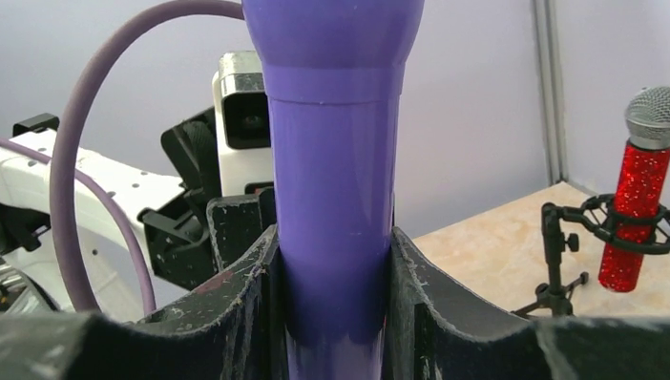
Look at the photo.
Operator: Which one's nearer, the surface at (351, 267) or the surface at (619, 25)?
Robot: surface at (351, 267)
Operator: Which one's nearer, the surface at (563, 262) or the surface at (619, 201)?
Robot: surface at (619, 201)
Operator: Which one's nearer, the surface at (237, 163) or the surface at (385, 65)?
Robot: surface at (385, 65)
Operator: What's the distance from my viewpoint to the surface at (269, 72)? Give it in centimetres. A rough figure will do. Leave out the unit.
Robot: 10
